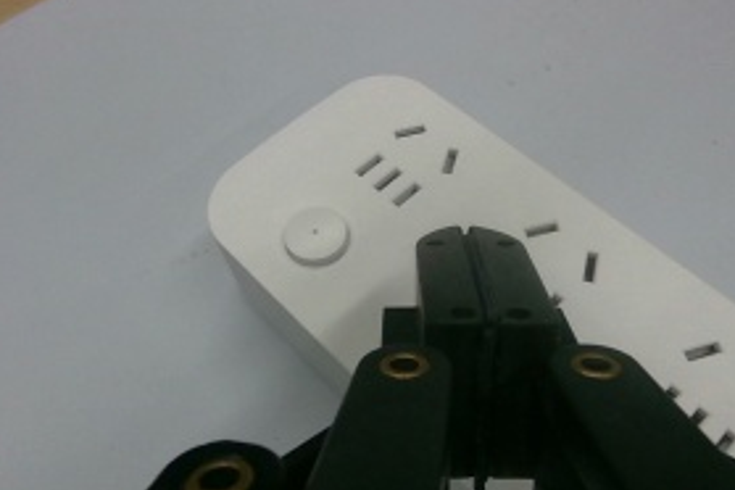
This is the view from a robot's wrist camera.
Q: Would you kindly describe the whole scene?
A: A white power strip with rounded corners, slotted sockets and a round button lies on a pale, plain surface. A black gripper with brass-coloured rings at its joints reaches in from the bottom of the view, its jaws closed together in front of the strip.
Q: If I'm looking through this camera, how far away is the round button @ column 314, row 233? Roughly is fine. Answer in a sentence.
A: The camera's distance to the round button @ column 314, row 233 comes out to 5 inches.
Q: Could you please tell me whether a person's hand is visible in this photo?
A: No, there is no person's hand in view.
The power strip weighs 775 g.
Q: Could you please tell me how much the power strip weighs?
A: 775 g
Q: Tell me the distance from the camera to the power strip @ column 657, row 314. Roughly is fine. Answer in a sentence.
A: In camera coordinates, the power strip @ column 657, row 314 has a depth of 5 inches.
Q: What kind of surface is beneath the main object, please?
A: A plain, pale grey surface
